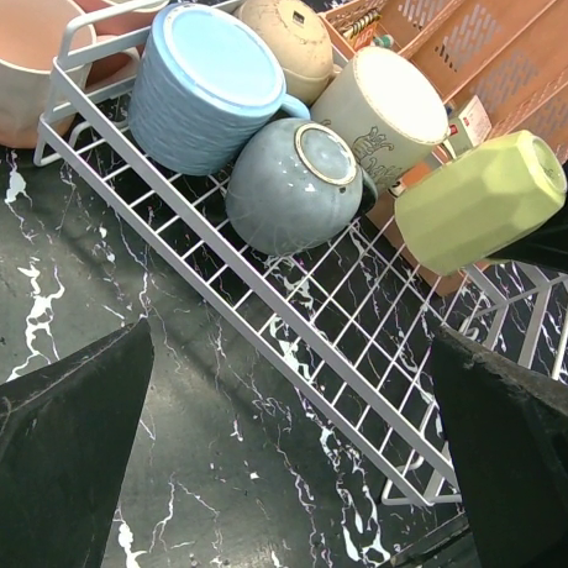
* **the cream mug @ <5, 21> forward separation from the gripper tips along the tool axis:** 10.6 in
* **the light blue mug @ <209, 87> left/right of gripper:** left
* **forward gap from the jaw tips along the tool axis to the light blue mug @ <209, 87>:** 8.4 in
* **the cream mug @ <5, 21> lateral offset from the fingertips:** left: 8.0 in
